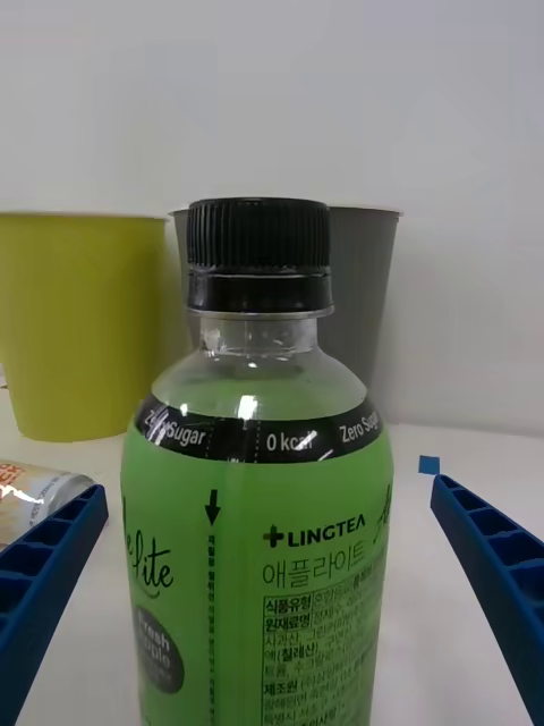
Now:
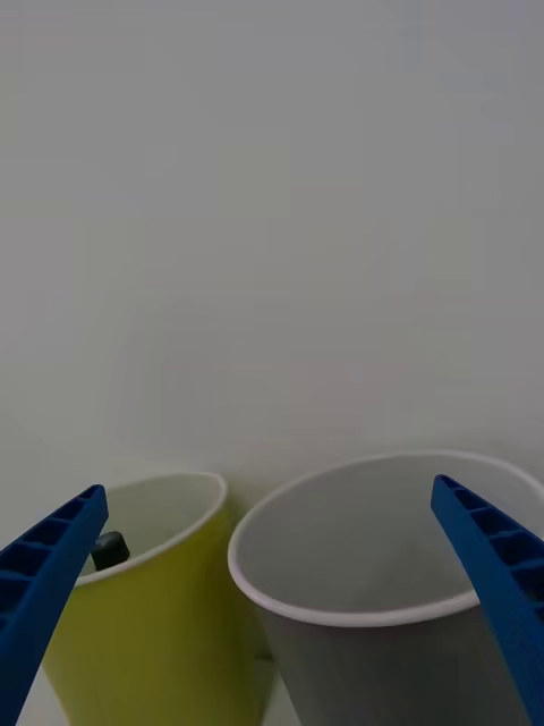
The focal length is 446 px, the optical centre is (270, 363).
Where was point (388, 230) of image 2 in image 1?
[350, 19]
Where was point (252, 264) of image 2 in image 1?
[236, 27]
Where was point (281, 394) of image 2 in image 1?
[234, 153]
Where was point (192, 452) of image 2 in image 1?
[146, 198]
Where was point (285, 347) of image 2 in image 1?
[246, 111]
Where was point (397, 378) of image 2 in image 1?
[327, 153]
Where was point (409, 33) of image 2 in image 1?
out of view
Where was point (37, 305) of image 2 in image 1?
[27, 26]
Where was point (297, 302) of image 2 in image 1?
[266, 70]
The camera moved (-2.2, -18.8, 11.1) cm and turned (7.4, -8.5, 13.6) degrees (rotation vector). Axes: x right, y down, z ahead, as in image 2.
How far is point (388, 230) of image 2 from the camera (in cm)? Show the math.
Match in image 1: (350, 19)
Lens distortion: too large to triangulate
Depth ≈ 33.5 cm
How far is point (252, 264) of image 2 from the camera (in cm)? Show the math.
Match in image 1: (236, 27)
Lens distortion: too large to triangulate
Depth ≈ 38.0 cm
